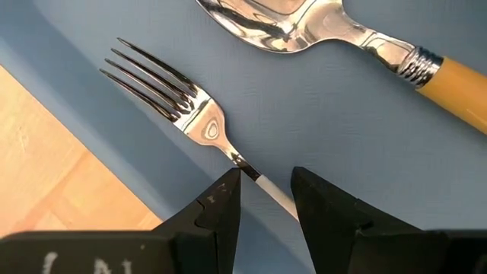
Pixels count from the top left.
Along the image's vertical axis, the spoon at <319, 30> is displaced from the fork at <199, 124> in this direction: up.
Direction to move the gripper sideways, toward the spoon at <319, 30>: right.
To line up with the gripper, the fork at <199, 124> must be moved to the right in this image.
